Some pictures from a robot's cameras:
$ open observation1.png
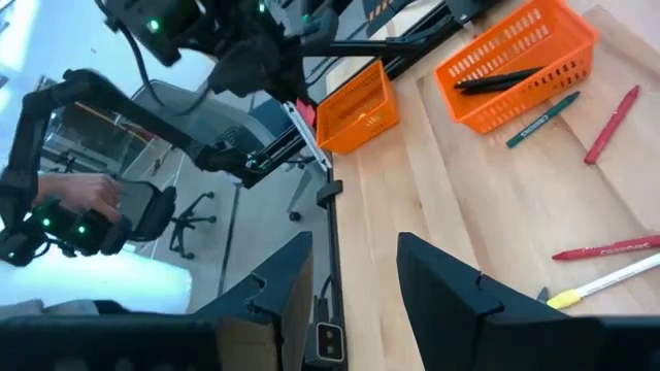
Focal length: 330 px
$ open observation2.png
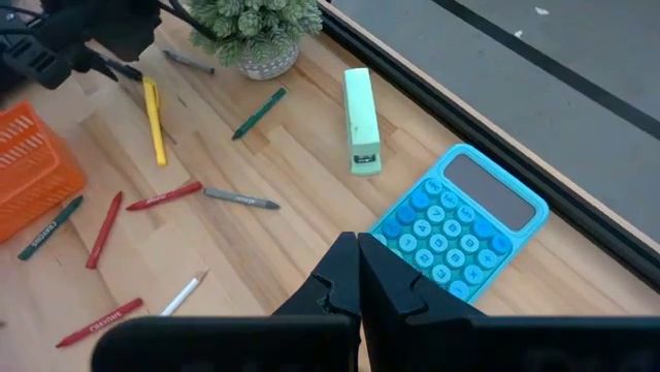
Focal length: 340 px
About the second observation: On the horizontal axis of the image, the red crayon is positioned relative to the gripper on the left.
